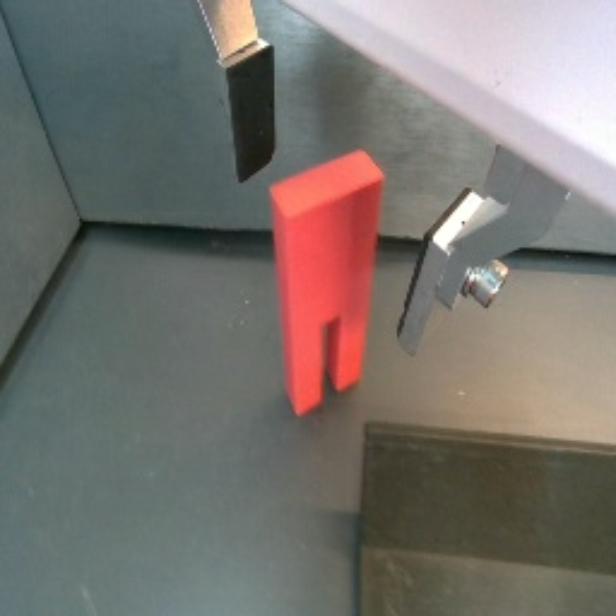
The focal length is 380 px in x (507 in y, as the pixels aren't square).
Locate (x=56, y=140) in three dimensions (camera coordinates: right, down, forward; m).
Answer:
(-0.180, -0.094, 0.274)

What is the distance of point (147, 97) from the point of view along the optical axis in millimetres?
265

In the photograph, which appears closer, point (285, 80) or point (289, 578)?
point (289, 578)

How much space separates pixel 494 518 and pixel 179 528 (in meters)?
0.139

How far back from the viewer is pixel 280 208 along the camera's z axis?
0.130 metres

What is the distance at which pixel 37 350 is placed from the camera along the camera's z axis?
22.8cm

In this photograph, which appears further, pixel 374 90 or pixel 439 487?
pixel 374 90

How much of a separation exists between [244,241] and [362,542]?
17.1 cm

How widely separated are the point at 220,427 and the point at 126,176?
16.2cm

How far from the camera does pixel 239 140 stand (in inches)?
6.28

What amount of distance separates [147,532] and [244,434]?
56 millimetres

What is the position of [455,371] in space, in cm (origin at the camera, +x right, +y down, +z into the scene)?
(8.8, 2.6, 21.2)

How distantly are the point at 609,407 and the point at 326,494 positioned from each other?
0.510 ft

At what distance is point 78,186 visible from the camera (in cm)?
27.6

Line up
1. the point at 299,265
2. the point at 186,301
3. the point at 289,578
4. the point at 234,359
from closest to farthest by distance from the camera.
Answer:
the point at 299,265
the point at 289,578
the point at 234,359
the point at 186,301

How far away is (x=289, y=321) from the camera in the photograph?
0.522 feet

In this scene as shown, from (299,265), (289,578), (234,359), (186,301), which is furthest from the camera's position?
(186,301)

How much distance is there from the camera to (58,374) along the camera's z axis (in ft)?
0.719

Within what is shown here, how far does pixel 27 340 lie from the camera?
23.2cm

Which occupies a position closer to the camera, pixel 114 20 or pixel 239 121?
pixel 239 121

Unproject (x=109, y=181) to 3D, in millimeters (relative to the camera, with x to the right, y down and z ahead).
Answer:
(-139, -70, 272)

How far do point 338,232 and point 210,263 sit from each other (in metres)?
0.143

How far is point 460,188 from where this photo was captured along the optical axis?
0.814ft
